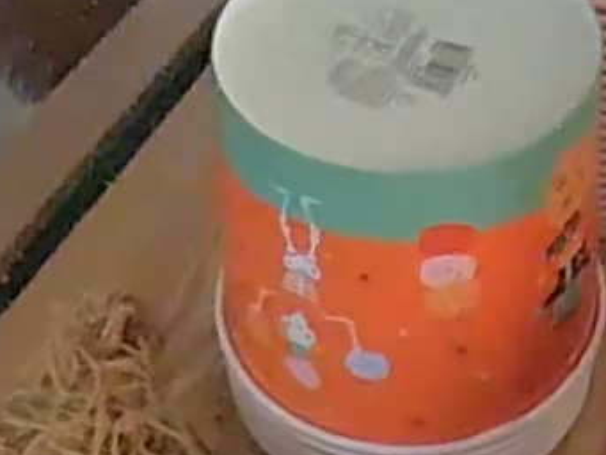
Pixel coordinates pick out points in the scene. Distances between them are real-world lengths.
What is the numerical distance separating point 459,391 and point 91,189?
0.24 metres

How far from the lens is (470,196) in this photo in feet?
1.09

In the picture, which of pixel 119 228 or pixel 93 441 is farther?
pixel 119 228

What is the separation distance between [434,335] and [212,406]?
0.14 m

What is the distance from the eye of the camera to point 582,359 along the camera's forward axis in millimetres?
425

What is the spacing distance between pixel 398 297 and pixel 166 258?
0.20 m

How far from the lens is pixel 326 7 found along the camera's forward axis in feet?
1.26

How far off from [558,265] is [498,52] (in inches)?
2.97

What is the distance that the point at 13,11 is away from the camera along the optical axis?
3.495ft

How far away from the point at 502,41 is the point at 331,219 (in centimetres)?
9.0

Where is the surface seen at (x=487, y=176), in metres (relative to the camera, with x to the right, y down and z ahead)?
(0.056, -0.015, 0.329)

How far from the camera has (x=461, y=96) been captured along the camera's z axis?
0.35m

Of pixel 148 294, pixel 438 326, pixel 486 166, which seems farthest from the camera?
pixel 148 294

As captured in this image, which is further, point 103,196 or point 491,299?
point 103,196

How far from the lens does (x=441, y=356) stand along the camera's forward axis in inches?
14.65

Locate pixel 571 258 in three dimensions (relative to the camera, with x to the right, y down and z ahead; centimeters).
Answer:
(9.4, 1.1, 37.6)

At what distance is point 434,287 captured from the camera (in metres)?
0.35

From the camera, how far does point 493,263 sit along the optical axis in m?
0.35

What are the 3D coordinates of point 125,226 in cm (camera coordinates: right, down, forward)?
(-8.5, 0.0, 53.4)

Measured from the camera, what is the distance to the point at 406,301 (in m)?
0.35

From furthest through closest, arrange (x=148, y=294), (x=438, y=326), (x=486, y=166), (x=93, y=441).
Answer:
(x=148, y=294)
(x=93, y=441)
(x=438, y=326)
(x=486, y=166)

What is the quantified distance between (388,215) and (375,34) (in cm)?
7.5

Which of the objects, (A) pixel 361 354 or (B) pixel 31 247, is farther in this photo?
(B) pixel 31 247
